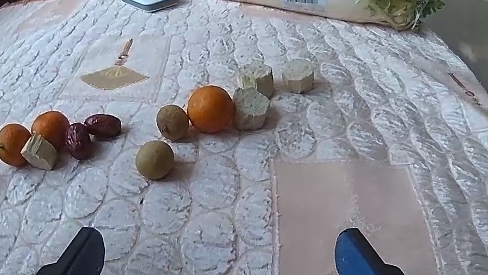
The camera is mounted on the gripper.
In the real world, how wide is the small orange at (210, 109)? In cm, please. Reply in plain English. Maybe 3 cm.
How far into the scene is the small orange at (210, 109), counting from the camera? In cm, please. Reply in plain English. The camera is 22 cm from the small orange at (210, 109).
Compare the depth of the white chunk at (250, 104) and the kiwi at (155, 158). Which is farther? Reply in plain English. Probably the white chunk.
